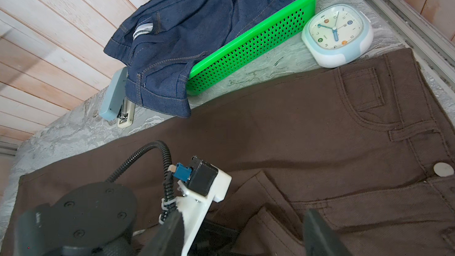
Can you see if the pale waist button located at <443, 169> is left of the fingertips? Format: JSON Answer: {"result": false}
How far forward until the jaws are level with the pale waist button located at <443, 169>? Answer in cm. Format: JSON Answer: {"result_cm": 11.3}
